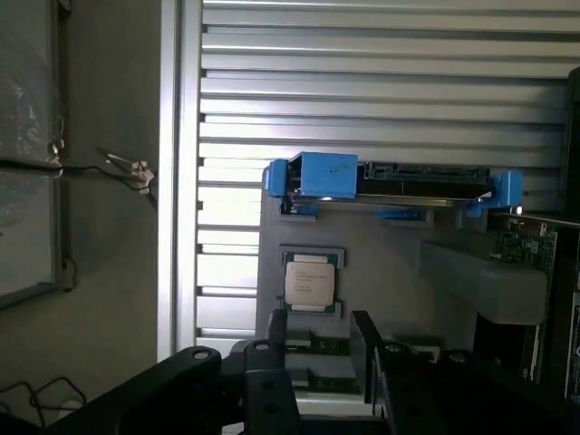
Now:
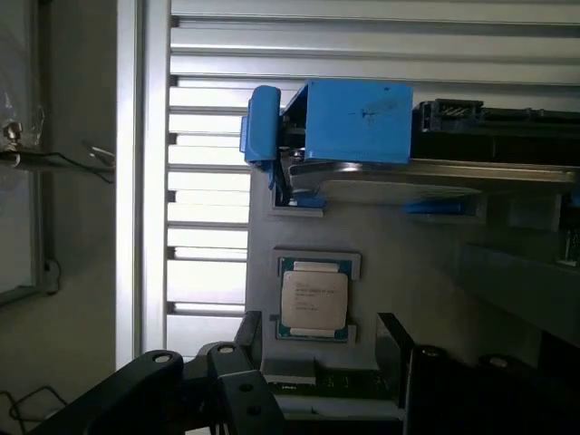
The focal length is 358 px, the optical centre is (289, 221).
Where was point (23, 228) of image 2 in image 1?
[43, 229]
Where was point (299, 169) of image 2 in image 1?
[297, 197]
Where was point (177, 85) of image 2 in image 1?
[205, 121]
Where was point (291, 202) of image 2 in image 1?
[292, 210]
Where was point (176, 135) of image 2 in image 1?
[204, 159]
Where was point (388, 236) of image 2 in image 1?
[365, 236]
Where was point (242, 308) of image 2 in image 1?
[255, 291]
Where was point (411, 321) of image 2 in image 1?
[384, 300]
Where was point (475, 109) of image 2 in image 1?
[392, 167]
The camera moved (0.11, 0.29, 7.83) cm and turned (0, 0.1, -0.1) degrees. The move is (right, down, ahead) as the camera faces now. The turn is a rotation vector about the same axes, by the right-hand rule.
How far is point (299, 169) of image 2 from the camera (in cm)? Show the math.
Same point in image 1: (297, 197)
Lens distortion: small
Corrected for the turn = (297, 197) rotated by (0, -0.1, 0.1) degrees = (296, 197)
Parallax in y = 197 − 169 = 28 px
Pixels from centre = 197 − 221 = -24 px
Depth = (focal length × move down − pixels from centre × move ahead) / parallax = (358 × 0.29 − (-24) × 7.83) / 28 = (103.82 − (-187.92)) / 28 = 291.74 / 28 = 10.4 cm
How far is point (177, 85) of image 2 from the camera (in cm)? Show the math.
Same point in image 1: (205, 121)
Lens distortion: small
Corrected for the turn = (205, 121) rotated by (0, -0.1, 0.1) degrees = (205, 121)
Parallax in y = 121 − 85 = 36 px
Pixels from centre = 121 − 221 = -100 px
Depth = (focal length × move down − pixels from centre × move ahead) / parallax = (358 × 0.29 − (-100) × 7.83) / 36 = (103.82 − (-783)) / 36 = 886.82 / 36 = 24.6 cm
